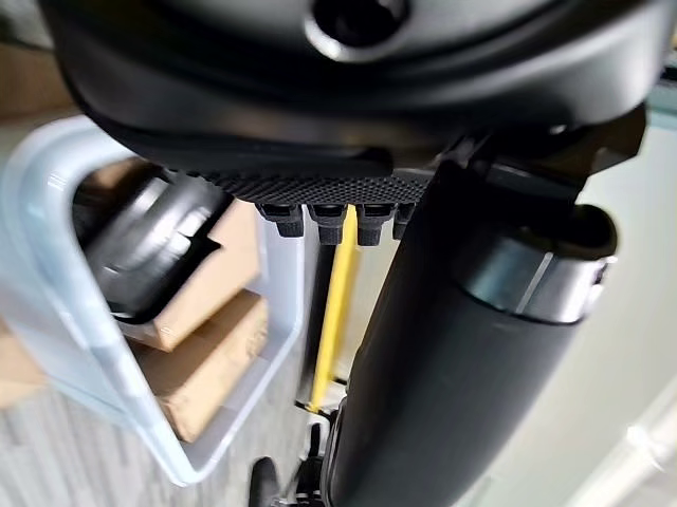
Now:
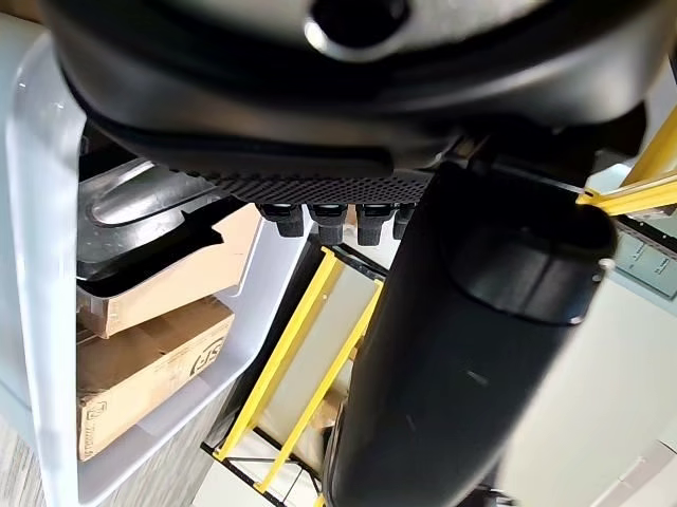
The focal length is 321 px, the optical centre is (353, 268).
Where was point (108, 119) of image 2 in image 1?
on the gripper
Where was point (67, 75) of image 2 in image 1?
on the gripper
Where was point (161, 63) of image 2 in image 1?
on the gripper
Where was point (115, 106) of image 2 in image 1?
on the gripper
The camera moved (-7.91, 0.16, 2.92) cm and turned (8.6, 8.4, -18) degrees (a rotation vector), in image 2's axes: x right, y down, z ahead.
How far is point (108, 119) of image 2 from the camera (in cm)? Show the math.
Same point in image 1: it moves with the camera, so can't triangulate
Depth by eye ≈ 5.6 cm
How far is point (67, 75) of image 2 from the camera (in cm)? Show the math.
Same point in image 1: it moves with the camera, so can't triangulate
Depth by eye ≈ 5.0 cm
